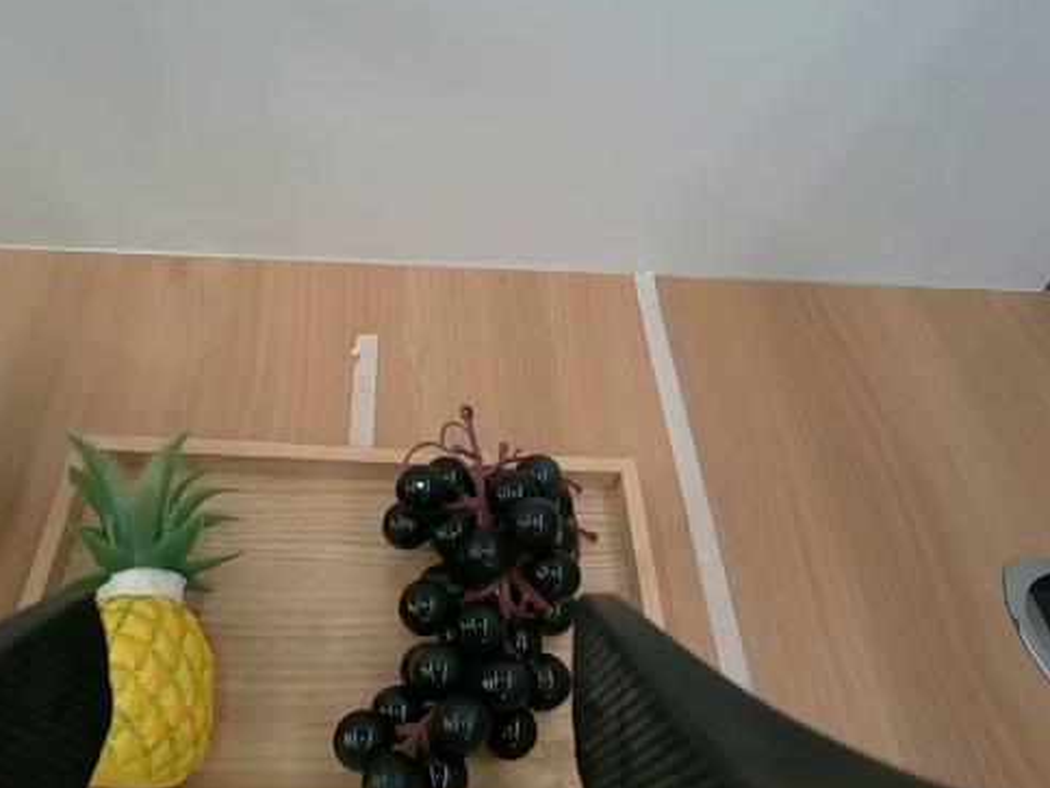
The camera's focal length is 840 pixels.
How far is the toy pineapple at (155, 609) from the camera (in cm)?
31.2
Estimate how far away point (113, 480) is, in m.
0.328
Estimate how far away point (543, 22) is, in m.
0.383
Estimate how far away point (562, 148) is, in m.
0.439
